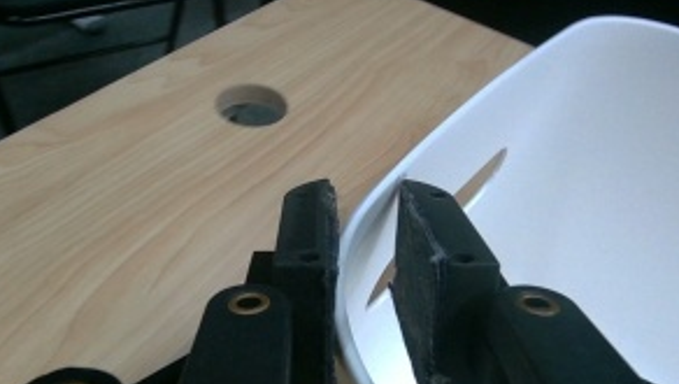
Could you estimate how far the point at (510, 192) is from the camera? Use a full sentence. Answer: The depth of the point at (510, 192) is 21.4 centimeters.
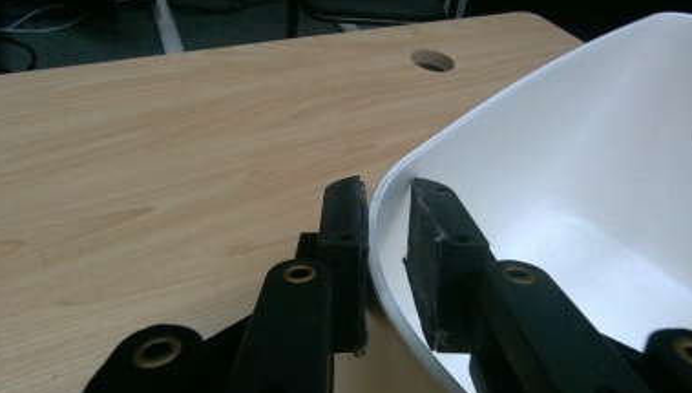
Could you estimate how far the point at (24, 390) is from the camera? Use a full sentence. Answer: The depth of the point at (24, 390) is 18.4 centimeters.
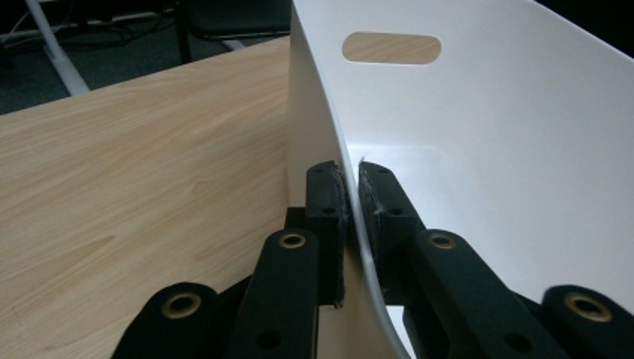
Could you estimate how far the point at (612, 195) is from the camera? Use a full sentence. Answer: The depth of the point at (612, 195) is 20.2 centimeters.
